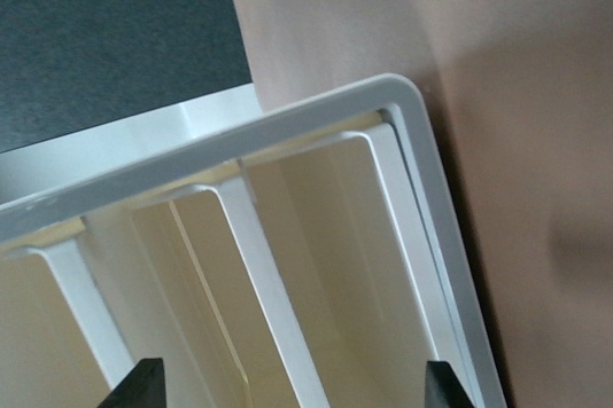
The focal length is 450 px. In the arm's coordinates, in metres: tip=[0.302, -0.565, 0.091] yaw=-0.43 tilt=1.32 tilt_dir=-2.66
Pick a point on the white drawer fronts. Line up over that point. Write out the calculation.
White drawer fronts: pixel (262, 269)
Where the gripper would land: (512, 288)
Error right in the picture ≈ -0.046 m
Error up in the picture ≈ 0.009 m
Picture right, in the arm's axes = (cos(yaw), sin(yaw)) = (cos(-0.43), sin(-0.43)) = (0.909, -0.417)
Picture up, in the arm's axes = (-sin(yaw), cos(yaw)) = (0.417, 0.909)
Move = error right * picture right + error up * picture up = -0.046 * (0.909, -0.417) + 0.009 * (0.417, 0.909) = (-0.038, 0.027) m
New position = tip + move = (0.302, -0.565) + (-0.038, 0.027) = (0.264, -0.538) m
Distance to move = sqrt((-0.038)^2 + 0.027^2) = 0.047 m
Lined up already (within 0.02 m)? 0.047 >= 0.02, so no
